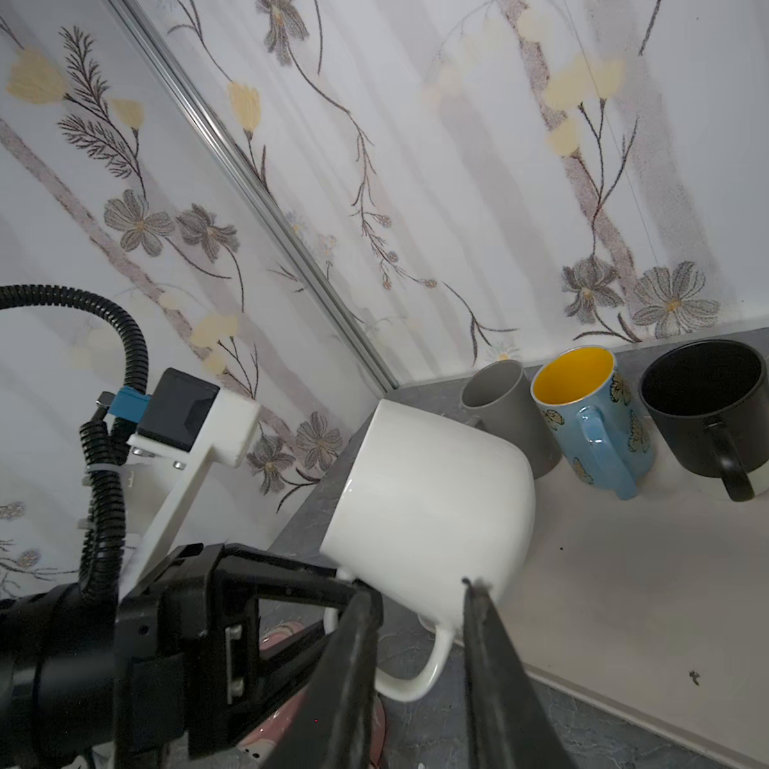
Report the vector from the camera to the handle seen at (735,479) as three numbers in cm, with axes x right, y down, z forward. (21.8, 7.0, 29.8)
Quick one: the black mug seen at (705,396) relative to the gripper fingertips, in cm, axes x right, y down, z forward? (25.5, -2.8, 28.9)
